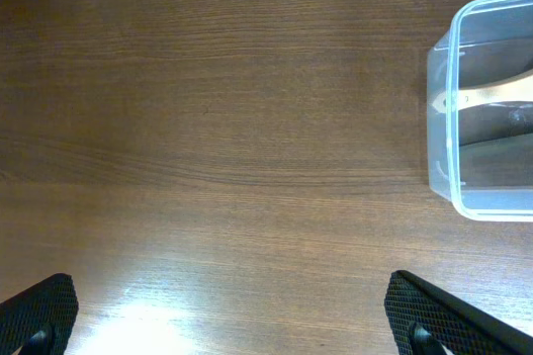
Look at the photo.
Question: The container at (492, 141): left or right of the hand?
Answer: right

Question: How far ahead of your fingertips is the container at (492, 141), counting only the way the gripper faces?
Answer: around 26.7 cm

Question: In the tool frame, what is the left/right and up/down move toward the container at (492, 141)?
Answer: 28.3 cm right, 5.2 cm down

